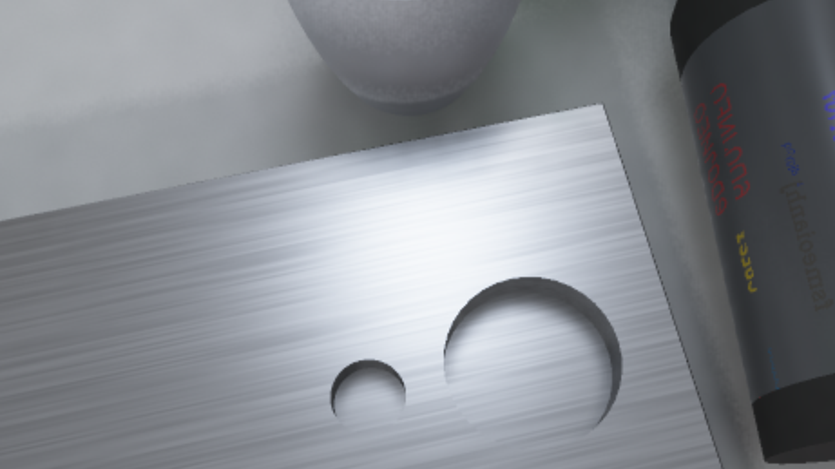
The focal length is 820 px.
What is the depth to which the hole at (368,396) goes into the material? Roughly 0.9 centimeters.
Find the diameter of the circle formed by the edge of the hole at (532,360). Roughly 4.7 centimeters.
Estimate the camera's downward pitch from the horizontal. Roughly 67 degrees.
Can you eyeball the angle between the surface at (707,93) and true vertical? Roughly 13 degrees.
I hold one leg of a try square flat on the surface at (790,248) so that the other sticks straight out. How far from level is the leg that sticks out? Roughly 40 degrees.
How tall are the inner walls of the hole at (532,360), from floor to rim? Roughly 1.3 centimeters.
